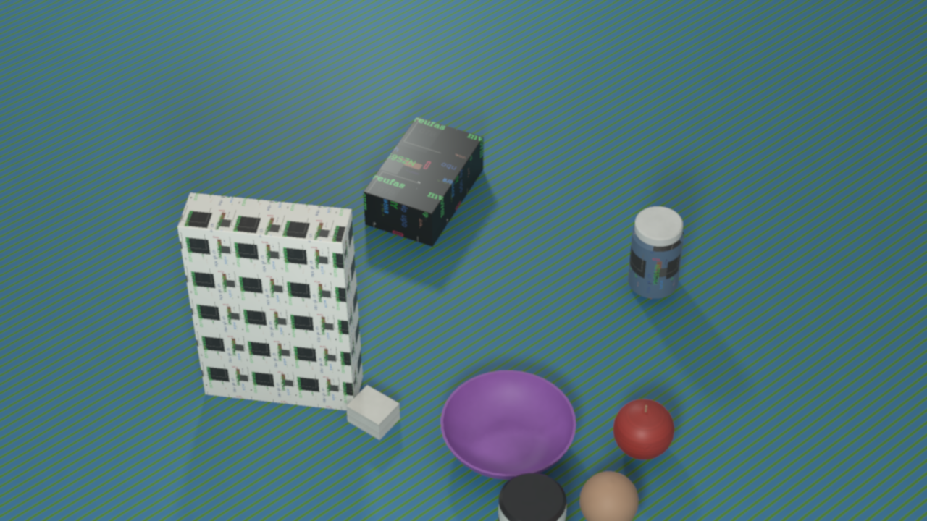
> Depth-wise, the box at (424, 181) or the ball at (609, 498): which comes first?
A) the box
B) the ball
B
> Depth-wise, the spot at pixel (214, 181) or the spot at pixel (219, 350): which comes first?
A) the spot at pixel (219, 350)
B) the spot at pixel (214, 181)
A
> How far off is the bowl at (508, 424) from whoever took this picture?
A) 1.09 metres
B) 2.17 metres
B
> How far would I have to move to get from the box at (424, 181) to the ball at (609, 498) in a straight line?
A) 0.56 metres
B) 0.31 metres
A
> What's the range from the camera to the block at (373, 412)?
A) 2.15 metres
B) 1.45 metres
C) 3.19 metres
A
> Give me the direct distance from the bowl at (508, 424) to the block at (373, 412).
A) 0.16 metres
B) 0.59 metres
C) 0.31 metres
A
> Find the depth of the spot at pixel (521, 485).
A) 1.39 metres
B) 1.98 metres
B
